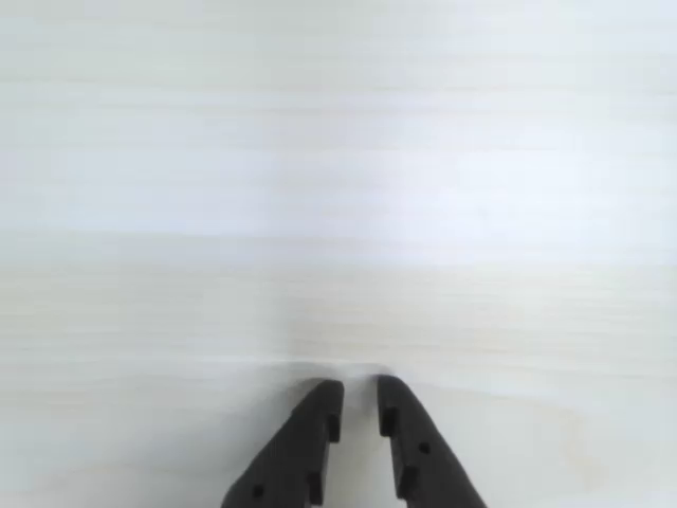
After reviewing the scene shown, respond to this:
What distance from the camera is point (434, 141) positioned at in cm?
12.2

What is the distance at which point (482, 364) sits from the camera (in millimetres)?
127

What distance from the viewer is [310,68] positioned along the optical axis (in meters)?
0.122

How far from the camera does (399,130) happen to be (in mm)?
122

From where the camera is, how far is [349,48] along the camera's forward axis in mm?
121

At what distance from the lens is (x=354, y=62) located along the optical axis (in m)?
0.121

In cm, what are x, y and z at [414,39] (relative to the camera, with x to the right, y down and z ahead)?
(3.5, -7.8, 12.1)

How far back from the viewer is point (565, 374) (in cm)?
12.7

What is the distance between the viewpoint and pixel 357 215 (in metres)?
0.125

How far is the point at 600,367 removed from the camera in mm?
127
